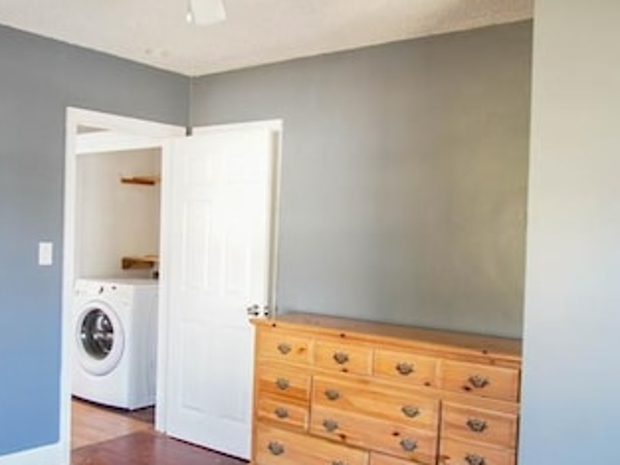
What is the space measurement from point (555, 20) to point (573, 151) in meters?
0.45

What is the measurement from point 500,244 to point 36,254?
7.97 ft

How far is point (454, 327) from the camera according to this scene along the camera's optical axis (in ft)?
11.2

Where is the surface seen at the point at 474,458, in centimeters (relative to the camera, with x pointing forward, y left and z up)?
(283, -68, -96)

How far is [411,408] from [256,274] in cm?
138

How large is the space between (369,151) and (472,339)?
1184mm

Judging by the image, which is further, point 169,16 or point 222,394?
point 222,394

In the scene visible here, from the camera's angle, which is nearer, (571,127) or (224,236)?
(571,127)

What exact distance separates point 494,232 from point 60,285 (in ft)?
7.71

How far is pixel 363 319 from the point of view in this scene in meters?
3.69

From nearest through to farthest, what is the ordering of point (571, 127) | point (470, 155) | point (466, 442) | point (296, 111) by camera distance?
point (571, 127)
point (466, 442)
point (470, 155)
point (296, 111)

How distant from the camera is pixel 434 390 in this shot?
2.94m

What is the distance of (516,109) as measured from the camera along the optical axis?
330cm

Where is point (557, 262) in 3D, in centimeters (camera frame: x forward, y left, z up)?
(232, -82, -10)

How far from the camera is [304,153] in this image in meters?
3.97

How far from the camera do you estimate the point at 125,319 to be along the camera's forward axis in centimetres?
474

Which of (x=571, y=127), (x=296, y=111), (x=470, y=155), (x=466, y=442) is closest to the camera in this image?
(x=571, y=127)

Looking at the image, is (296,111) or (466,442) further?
(296,111)

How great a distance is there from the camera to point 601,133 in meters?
2.26

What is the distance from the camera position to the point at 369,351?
10.3ft

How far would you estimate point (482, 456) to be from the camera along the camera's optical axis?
282 cm

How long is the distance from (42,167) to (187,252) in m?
1.11

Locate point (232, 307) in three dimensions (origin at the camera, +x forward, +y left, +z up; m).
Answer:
(4.08, 0.49, -0.47)
